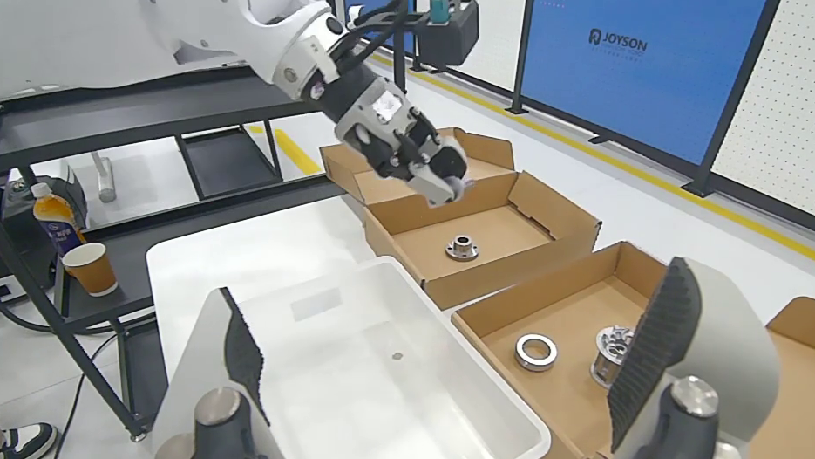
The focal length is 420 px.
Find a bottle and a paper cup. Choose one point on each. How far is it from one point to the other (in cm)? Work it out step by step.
Bottle: pixel (53, 210), depth ~ 78.2 cm
Paper cup: pixel (88, 262), depth ~ 76.5 cm
Difference in the image plane ~ 13.8 cm
Depth difference = 78.2 - 76.5 = 1.7 cm
Distance = sqrt(difference in the image plane**2 + depth difference**2) = sqrt(13.8**2 + 1.7**2) = 13.9 cm
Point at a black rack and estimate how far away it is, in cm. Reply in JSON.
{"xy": [26, 130], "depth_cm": 65.7}
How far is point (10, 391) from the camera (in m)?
0.948
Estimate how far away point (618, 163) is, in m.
2.157
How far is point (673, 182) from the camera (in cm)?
201.3
